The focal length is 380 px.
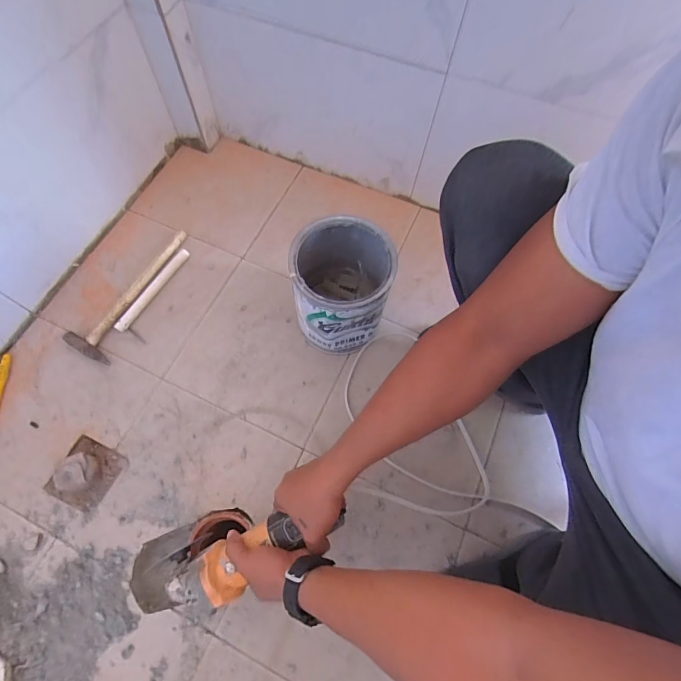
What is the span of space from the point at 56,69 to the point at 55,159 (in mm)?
166

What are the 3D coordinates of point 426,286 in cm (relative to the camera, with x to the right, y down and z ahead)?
(18.1, -11.6, 82.9)

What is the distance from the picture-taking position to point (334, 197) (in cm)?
93.2

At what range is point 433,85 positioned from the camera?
686mm

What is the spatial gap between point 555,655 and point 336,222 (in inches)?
22.18

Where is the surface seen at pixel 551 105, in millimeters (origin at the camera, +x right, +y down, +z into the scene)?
(331, -370, 617)

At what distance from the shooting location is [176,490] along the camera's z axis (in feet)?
2.15

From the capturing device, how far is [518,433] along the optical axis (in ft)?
2.38

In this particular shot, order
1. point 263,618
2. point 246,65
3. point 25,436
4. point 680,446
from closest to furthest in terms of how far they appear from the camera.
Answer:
point 680,446
point 263,618
point 25,436
point 246,65

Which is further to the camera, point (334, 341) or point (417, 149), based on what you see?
point (417, 149)

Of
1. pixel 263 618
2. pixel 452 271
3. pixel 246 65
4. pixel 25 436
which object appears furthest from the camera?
pixel 246 65

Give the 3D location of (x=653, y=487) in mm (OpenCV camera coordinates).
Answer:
(216, 101, 271)

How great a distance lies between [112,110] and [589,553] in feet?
3.67

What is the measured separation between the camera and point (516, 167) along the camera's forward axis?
0.36 m

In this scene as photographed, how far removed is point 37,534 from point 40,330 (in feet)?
1.31

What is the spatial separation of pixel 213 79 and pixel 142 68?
15.4cm

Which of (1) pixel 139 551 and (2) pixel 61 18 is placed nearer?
(1) pixel 139 551

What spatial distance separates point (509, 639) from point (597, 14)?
713 mm

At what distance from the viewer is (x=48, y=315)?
0.79m

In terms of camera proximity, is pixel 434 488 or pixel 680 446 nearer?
pixel 680 446

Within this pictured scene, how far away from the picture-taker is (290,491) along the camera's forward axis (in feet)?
1.58

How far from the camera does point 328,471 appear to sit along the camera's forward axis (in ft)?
1.47

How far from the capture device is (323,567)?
0.44 m
